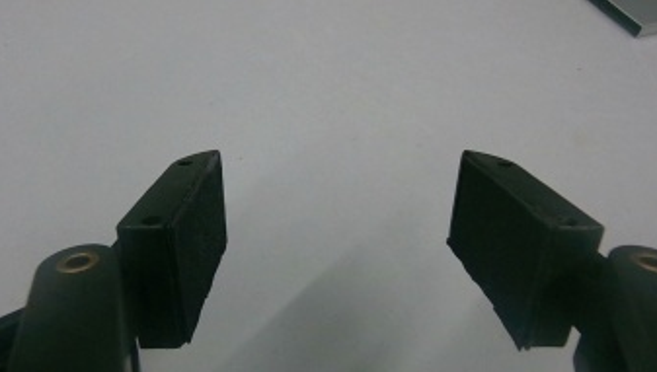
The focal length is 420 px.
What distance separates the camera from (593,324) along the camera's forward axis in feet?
0.23

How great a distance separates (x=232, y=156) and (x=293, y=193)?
0.099ft

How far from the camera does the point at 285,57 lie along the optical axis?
0.20 meters

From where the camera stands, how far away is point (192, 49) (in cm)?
20.6

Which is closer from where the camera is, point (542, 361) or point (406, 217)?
point (542, 361)

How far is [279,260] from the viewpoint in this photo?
13.7 centimetres

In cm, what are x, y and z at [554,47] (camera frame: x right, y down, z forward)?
(11.0, -6.7, 21.2)

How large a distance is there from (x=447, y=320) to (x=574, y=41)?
16.7cm

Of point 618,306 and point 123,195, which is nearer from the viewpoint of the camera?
point 618,306

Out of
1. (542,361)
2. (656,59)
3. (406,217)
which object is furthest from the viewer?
(656,59)

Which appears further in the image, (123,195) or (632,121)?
(632,121)

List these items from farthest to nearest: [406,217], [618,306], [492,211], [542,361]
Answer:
[406,217] > [542,361] > [492,211] > [618,306]

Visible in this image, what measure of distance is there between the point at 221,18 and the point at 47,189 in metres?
0.12

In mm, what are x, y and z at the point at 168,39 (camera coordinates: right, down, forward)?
(-80, -73, 211)

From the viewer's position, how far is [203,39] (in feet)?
0.69

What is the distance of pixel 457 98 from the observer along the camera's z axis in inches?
7.39

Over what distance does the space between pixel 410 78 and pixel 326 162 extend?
0.06m

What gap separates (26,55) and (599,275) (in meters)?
0.24

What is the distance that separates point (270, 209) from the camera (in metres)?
0.15

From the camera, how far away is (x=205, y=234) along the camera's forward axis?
89mm

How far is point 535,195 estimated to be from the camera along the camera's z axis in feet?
0.28

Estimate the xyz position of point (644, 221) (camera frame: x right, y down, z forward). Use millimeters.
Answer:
(110, 12, 150)

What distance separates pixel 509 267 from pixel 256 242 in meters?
0.08
